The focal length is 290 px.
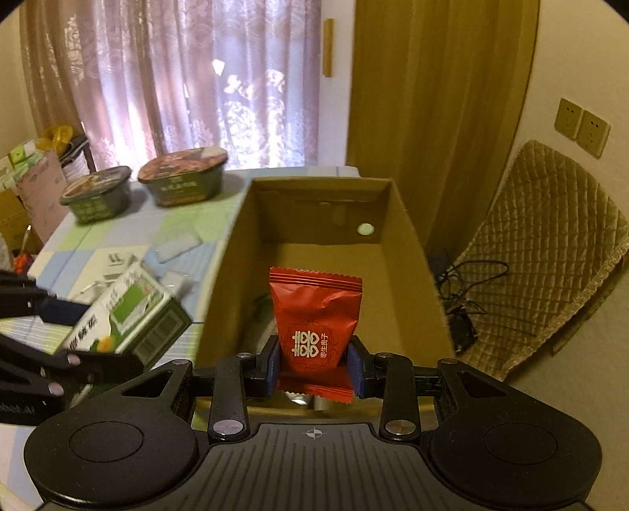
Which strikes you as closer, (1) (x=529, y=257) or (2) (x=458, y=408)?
(2) (x=458, y=408)

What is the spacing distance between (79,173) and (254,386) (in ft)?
5.76

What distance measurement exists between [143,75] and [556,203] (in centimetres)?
170.9

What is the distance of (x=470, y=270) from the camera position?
31.62 inches

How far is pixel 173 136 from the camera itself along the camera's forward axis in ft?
4.43

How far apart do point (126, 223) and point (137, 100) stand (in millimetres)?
1084

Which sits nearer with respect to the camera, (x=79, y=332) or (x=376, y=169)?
(x=79, y=332)

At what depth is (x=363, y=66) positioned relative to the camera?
530mm

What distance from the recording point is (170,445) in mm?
47

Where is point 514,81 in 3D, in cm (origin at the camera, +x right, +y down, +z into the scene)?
(53.3, -50.8, 51.8)

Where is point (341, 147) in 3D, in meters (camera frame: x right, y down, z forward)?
(0.076, -0.344, 0.756)

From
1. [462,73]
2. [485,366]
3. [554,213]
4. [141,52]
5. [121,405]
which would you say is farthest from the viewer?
[141,52]

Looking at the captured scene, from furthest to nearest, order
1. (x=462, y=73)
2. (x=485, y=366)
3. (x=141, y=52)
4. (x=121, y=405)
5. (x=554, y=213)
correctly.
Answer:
(x=141, y=52)
(x=485, y=366)
(x=462, y=73)
(x=554, y=213)
(x=121, y=405)

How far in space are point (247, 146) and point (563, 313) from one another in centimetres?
156.7

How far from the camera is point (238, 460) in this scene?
0.154 feet

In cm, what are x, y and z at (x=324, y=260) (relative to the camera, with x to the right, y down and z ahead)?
(1.8, -1.9, 47.5)

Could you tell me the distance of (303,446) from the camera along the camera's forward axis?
0.05 metres

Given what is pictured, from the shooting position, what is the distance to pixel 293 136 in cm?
144.5

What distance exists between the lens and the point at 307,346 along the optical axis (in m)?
0.13

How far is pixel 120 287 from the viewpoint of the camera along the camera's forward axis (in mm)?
166

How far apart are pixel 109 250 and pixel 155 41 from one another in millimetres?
1215

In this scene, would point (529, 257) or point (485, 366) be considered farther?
point (485, 366)

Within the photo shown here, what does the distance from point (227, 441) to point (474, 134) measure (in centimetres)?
85.2
